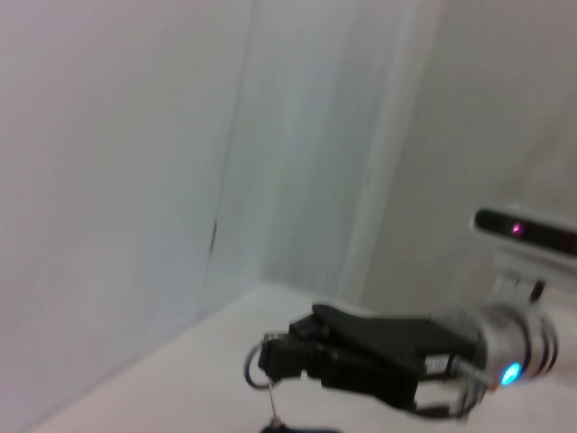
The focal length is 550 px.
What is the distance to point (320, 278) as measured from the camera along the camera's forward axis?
113.1cm

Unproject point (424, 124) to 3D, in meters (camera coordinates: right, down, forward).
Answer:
(0.371, -0.248, 1.448)

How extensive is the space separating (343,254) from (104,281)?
0.765 meters

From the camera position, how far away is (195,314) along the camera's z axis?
0.700m

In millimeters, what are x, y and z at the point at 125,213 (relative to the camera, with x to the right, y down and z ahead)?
(-144, -5, 506)

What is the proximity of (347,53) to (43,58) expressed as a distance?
581mm

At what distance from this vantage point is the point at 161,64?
1.584 ft

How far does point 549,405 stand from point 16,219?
75.1 centimetres

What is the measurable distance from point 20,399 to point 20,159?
21.1cm

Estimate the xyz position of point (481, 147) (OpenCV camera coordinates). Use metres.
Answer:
(0.505, -0.182, 1.406)

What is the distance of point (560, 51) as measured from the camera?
1.302m

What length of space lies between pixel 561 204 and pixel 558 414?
2.387ft

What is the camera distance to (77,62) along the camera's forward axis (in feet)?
1.313

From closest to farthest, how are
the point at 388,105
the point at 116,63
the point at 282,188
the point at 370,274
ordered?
the point at 116,63
the point at 282,188
the point at 388,105
the point at 370,274

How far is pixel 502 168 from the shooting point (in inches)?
55.00

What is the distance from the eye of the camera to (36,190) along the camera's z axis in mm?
406

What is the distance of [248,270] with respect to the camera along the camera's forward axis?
0.805 metres

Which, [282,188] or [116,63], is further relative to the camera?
[282,188]

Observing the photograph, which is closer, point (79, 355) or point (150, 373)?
point (79, 355)

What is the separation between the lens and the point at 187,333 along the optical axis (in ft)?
2.322

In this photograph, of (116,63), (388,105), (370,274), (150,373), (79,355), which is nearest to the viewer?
(116,63)

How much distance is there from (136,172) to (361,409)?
1.295 ft

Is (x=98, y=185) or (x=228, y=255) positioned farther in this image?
(x=228, y=255)
